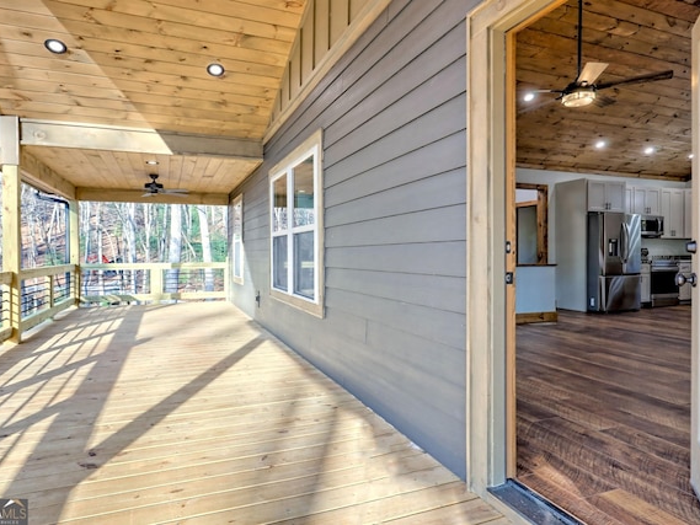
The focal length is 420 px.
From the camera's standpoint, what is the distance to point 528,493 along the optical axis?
166 centimetres

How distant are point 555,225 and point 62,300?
8842 mm

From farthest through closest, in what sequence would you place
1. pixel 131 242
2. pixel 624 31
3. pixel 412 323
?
pixel 131 242 > pixel 624 31 > pixel 412 323

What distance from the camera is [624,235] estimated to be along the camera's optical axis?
703 centimetres

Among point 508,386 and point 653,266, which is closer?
point 508,386

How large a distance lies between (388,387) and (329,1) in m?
2.93

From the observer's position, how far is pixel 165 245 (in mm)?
16057

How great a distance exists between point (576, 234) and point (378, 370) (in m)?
5.97

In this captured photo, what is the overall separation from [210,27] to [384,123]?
234 centimetres

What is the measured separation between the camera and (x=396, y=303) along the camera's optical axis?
2.40 m

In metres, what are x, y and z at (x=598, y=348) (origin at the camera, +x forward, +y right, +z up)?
(4.40, 2.58, -0.90)

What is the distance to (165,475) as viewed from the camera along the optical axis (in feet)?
6.19

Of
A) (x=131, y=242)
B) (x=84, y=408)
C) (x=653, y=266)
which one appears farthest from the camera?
(x=131, y=242)

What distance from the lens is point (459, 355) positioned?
6.15 feet

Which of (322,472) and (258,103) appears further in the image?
(258,103)

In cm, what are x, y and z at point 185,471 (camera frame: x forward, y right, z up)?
(192, -76, -97)

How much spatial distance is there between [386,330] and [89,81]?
399 centimetres

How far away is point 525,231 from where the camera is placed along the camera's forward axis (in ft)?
26.0

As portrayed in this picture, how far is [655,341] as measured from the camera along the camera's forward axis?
187 inches

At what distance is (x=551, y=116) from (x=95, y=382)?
6.60 m

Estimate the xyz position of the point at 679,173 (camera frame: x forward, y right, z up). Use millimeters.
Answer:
(8429, 6551, 1760)

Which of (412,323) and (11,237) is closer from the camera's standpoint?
(412,323)

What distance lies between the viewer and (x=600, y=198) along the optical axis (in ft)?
23.1
